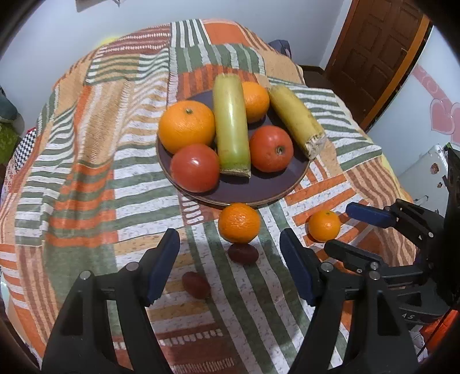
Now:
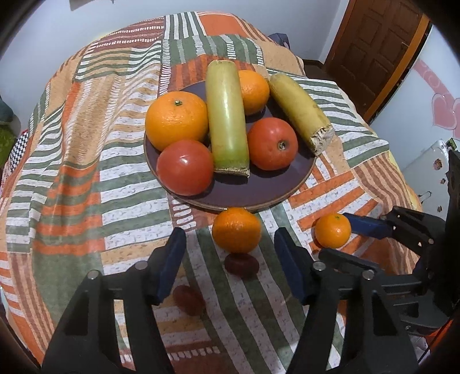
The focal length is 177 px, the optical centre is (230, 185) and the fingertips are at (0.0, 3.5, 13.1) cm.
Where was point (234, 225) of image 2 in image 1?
[236, 219]
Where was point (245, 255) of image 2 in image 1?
[246, 245]
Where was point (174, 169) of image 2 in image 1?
[186, 169]
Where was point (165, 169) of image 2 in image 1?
[178, 170]
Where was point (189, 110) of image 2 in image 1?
[198, 118]
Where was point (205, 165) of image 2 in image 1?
[212, 167]
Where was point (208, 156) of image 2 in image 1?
[215, 159]
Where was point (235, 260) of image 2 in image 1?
[238, 249]
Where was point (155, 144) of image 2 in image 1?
[168, 147]
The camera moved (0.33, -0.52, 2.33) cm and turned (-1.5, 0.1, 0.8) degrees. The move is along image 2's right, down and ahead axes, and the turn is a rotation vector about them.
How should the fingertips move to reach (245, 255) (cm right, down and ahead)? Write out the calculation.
Same point in image 1: (246, 245)
Lens distortion: too large to triangulate
Depth by eye ≈ 12.9 cm
Right of the camera ≈ 1.2 cm
Down from the camera ≈ 5.4 cm
From the fingertips = (right, down, depth) − fingertips = (1.2, 5.4, 12.9) − (0.0, 3.5, 13.1) = (1.2, 1.9, -0.2) cm
If I closed now, would that point be between the fingertips? no
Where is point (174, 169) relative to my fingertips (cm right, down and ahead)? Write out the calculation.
Same point in image 1: (186, 169)
Lens distortion: too large to triangulate
Depth by eye ≈ 12.4 cm
Right of the camera ≈ -4.1 cm
Down from the camera ≈ -1.2 cm
From the fingertips = (right, down, depth) − fingertips = (-4.1, -1.2, 12.4) − (0.0, 3.5, 13.1) = (-4.1, -4.7, -0.7) cm
If I closed now, would that point be between the fingertips? no
